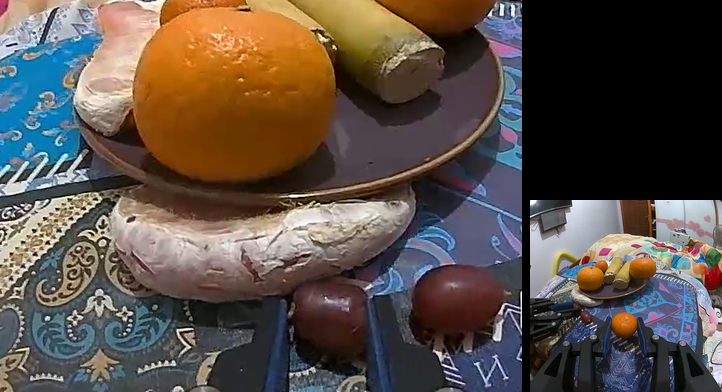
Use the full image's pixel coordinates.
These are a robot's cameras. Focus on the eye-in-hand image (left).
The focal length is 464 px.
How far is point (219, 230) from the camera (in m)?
0.126
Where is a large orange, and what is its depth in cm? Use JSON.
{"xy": [232, 95], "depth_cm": 11.9}
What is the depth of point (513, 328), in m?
0.129
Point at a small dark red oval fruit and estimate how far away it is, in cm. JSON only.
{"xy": [330, 316], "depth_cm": 11.5}
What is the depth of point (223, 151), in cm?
12.7
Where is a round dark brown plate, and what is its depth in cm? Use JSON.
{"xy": [402, 130], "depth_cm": 18.0}
